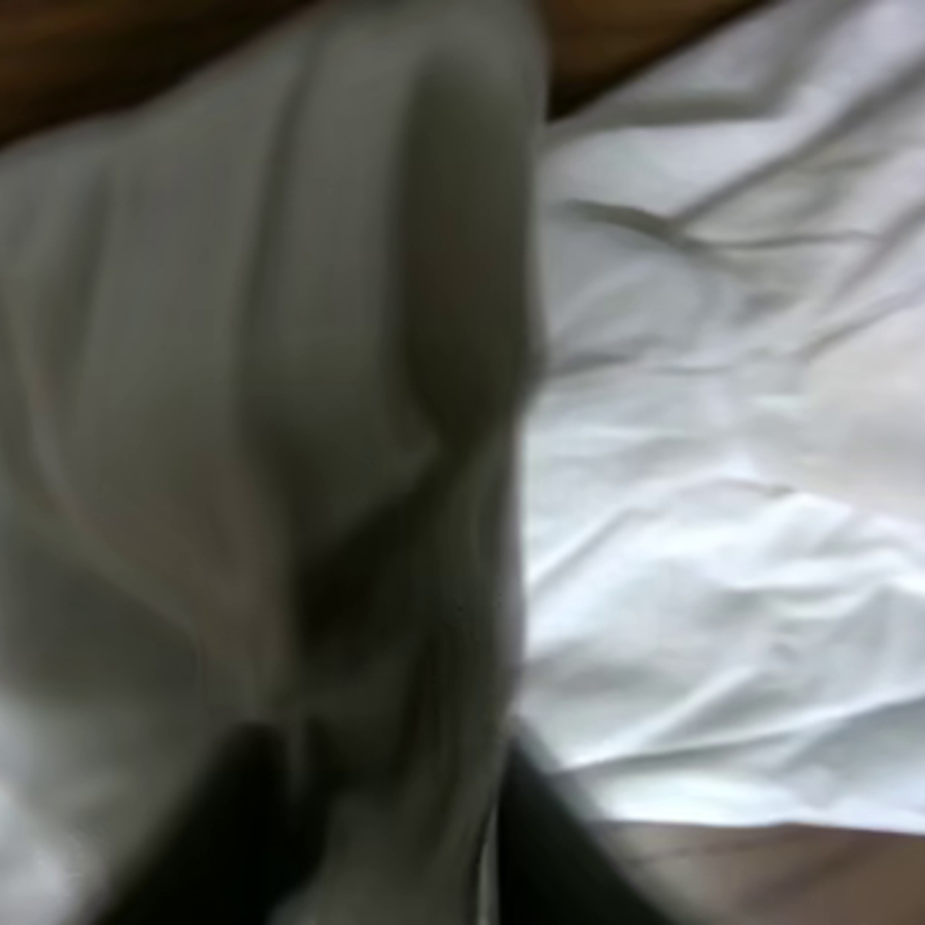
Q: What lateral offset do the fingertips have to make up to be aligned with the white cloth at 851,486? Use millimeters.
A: Probably 117mm right.
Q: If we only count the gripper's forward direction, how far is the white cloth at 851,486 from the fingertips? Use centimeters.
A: 10.4cm or so.
